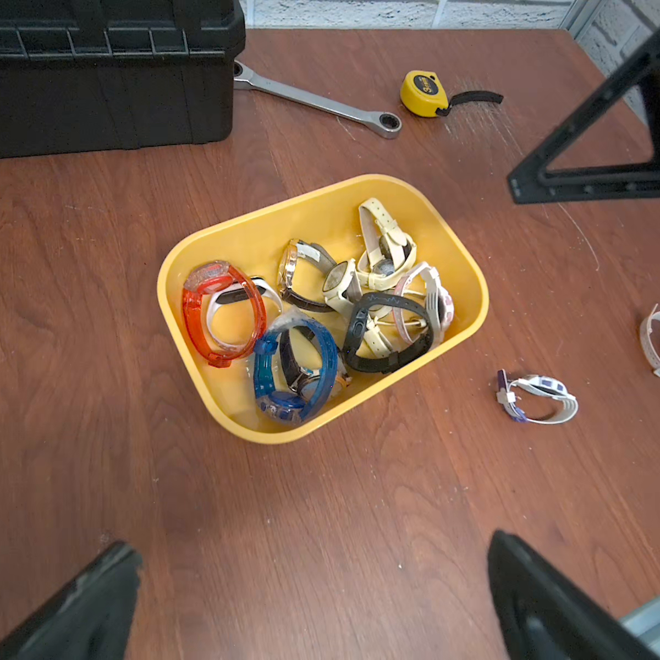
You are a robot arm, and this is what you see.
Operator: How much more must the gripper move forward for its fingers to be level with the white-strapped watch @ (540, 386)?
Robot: 215 millimeters
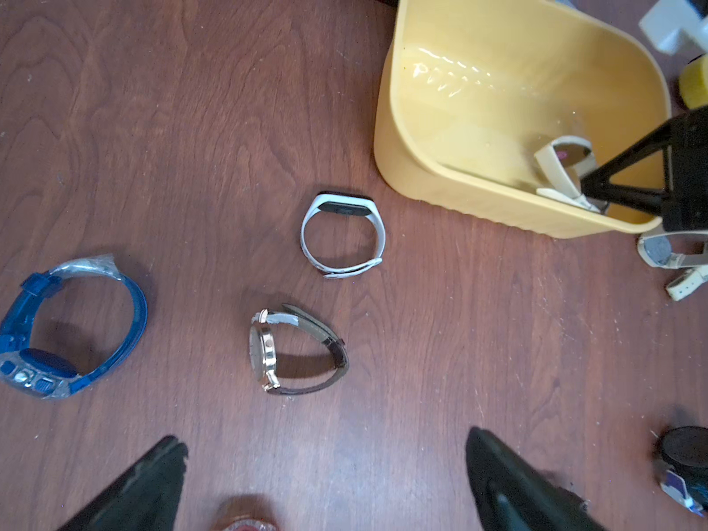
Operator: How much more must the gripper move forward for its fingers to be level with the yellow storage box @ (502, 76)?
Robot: 275 millimeters
